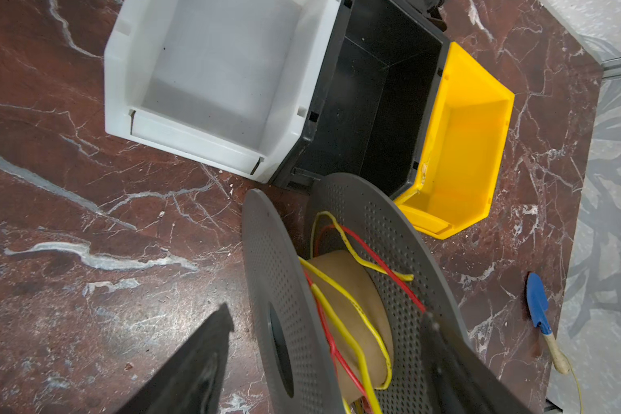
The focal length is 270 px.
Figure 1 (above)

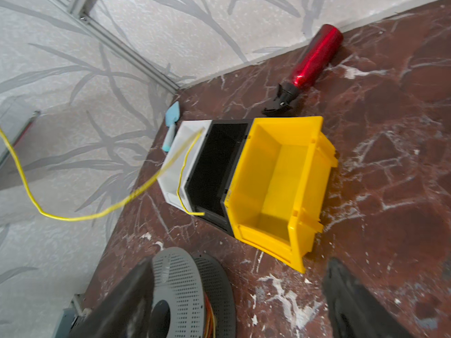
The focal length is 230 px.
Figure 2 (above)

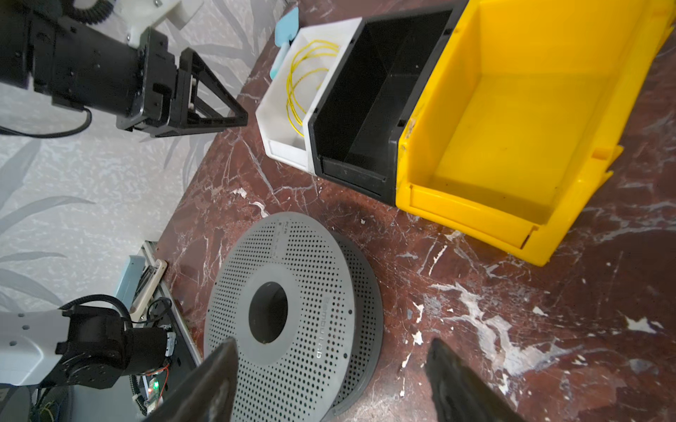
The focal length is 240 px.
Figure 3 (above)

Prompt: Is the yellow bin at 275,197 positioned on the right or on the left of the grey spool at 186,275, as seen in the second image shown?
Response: right

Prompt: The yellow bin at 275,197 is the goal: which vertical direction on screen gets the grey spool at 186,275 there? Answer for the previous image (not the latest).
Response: up

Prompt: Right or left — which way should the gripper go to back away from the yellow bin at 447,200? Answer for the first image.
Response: left

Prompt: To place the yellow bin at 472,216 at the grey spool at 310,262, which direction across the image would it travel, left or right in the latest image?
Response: left

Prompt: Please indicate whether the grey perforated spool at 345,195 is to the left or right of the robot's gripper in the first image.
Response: right

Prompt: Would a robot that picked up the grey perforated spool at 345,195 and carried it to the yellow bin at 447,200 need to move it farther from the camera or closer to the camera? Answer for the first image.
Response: farther

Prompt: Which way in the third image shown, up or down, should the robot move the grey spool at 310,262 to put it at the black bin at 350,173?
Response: up

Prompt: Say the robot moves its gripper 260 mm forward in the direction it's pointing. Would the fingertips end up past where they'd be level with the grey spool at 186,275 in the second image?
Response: yes

